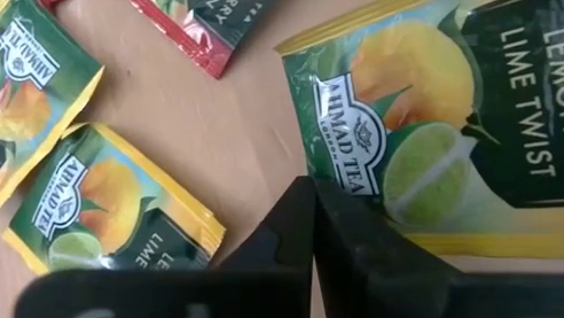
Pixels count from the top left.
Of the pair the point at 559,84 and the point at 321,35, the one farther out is the point at 321,35.
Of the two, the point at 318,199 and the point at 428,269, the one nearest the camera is the point at 428,269.
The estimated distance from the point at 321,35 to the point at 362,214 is 4.9 centimeters.
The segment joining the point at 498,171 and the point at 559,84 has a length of 2.1 centimeters.
